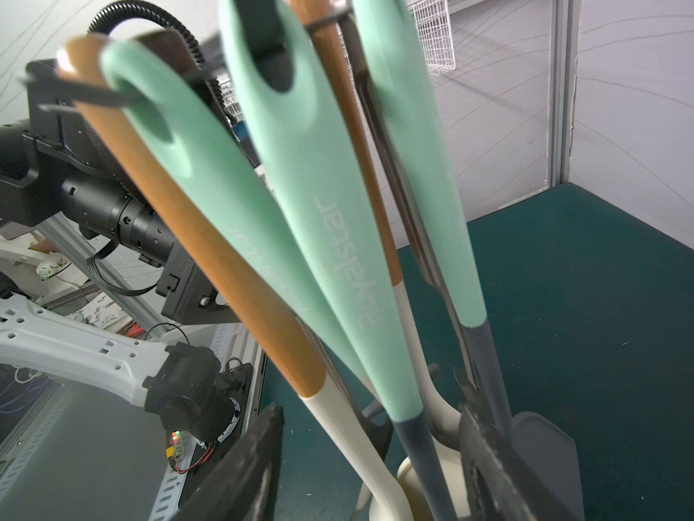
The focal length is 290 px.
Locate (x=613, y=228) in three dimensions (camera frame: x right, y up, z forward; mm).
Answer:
(498, 56, 512)

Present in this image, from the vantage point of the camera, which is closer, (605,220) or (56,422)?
(605,220)

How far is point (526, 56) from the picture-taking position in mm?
532

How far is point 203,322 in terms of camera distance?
214mm

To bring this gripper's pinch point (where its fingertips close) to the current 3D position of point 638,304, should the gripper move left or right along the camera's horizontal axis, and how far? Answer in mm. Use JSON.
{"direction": "right", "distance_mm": 413}

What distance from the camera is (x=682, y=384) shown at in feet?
1.022

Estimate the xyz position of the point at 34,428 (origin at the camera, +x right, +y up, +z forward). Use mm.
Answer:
(-645, -323, 662)

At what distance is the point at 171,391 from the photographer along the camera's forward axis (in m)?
0.389

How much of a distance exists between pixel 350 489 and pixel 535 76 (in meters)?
0.729

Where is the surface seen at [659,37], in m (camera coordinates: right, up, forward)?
(0.442, 0.294, 0.375)

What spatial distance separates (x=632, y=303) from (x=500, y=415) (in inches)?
17.08

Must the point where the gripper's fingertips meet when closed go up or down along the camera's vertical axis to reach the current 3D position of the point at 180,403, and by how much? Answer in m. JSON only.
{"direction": "down", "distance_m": 0.122}

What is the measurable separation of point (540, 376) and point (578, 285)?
0.177 metres

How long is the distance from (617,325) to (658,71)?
353 mm

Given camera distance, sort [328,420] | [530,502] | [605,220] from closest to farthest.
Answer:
1. [530,502]
2. [328,420]
3. [605,220]

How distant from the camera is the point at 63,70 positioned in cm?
6.8

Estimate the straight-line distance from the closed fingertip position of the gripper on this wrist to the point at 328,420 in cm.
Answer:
4.5

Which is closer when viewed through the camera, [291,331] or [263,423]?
[263,423]

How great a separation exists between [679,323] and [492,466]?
0.491 meters

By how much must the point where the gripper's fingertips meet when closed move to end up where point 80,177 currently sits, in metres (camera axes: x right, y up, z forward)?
(-0.217, 0.110, 0.148)

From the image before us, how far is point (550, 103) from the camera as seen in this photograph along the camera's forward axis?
0.574 m

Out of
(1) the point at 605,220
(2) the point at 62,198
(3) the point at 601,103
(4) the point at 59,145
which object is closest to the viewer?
(4) the point at 59,145

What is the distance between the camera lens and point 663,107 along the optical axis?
40.1cm

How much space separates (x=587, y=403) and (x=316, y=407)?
1.236 ft

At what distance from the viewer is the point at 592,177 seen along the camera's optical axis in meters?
0.571

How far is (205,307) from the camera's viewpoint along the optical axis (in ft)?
0.703
